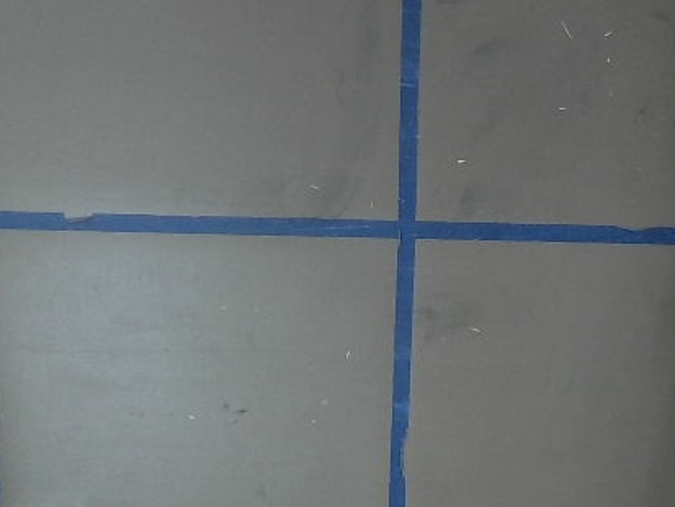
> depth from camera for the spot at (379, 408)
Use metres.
0.435 metres.
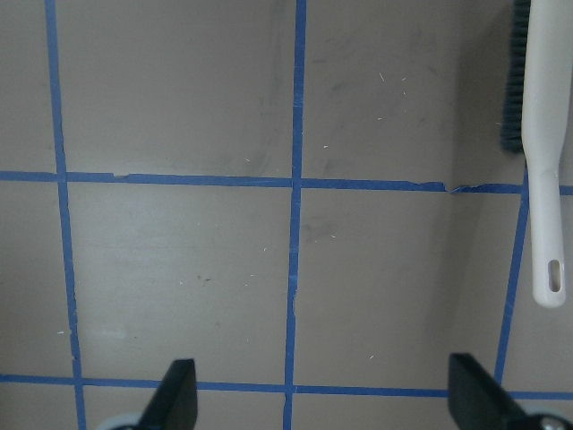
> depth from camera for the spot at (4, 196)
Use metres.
0.437 metres.
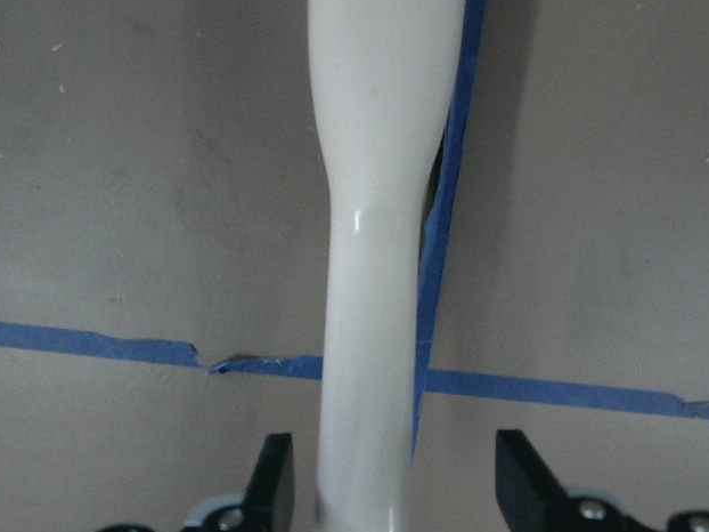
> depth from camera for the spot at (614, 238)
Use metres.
0.191 metres.
